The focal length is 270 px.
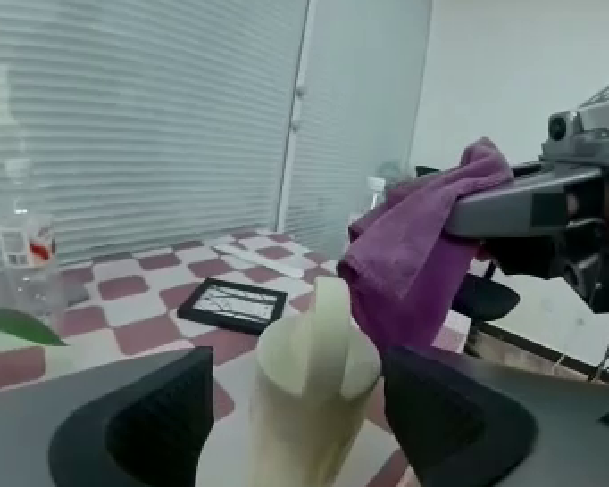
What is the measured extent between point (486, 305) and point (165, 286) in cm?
137.1

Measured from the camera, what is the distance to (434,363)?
2.90 inches

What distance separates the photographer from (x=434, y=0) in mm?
1278

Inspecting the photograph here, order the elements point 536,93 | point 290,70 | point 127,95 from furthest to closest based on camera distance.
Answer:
point 536,93, point 290,70, point 127,95

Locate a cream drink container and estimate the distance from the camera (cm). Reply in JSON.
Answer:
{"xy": [308, 412], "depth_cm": 8.0}

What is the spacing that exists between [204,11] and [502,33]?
179.5cm

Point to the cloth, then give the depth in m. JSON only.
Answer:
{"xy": [418, 254], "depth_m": 0.135}

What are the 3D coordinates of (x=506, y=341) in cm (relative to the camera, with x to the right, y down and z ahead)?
(140.1, 71.7, 159.8)

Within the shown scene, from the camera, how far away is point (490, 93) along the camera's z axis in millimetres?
1298

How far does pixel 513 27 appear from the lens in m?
1.103

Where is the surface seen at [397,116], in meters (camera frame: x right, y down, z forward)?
(0.510, -0.686, 1.325)

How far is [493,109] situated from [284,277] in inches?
65.46

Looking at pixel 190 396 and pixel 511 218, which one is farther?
pixel 511 218

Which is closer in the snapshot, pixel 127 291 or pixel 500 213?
pixel 500 213

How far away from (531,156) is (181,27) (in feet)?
6.017

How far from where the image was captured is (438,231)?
137 millimetres

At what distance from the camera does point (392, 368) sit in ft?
0.285

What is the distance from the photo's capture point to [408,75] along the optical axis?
4.213 ft

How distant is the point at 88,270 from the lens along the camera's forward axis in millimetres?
448
